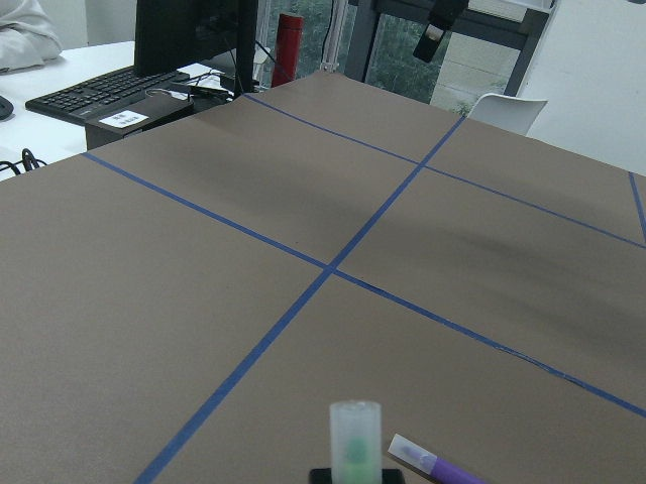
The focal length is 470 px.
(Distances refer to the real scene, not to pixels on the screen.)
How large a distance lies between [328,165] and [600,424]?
1.711 feet

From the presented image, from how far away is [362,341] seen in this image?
1.527 ft

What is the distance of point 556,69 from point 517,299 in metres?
1.81

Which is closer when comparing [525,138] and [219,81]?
[525,138]

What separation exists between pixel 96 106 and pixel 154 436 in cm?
87.0

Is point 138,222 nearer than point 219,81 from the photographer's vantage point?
Yes

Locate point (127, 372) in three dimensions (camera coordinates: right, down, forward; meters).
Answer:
(-0.160, 0.106, 0.385)

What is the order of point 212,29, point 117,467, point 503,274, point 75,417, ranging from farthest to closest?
1. point 212,29
2. point 503,274
3. point 75,417
4. point 117,467

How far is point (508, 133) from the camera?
112.3 centimetres

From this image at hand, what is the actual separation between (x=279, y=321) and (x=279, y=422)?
0.12 metres

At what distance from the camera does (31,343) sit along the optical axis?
1.277 feet

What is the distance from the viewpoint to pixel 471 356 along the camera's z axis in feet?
1.57

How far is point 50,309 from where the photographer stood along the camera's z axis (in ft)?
1.39

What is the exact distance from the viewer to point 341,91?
3.765 ft

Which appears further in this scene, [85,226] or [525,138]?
[525,138]

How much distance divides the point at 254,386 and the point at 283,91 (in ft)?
2.66

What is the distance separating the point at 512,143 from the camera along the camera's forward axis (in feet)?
3.50

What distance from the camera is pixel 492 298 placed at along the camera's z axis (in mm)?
567

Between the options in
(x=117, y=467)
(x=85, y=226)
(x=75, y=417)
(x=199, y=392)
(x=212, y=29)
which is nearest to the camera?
(x=117, y=467)

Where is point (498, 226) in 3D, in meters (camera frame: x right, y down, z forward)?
(0.271, -0.027, 0.726)

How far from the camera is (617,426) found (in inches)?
17.31

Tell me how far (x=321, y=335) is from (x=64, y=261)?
27.2 centimetres

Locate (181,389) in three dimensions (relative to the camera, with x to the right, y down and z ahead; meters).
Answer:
(-0.115, 0.119, 0.381)
